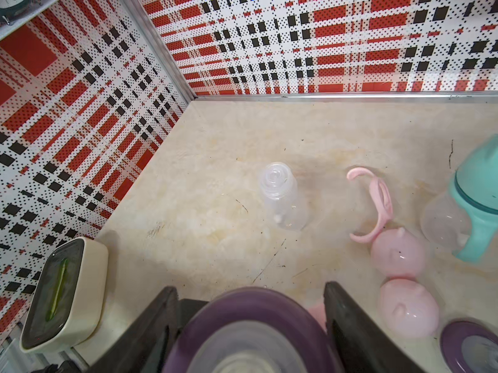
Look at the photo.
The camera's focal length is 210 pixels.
### How far sideways must you move the gripper to be aligned with the teal-handled bottle? A rough figure will do.
Right by 248 mm

### How far past the fingertips, in the pointing direction, is the teal-handled bottle? A rough figure will do.
125 mm

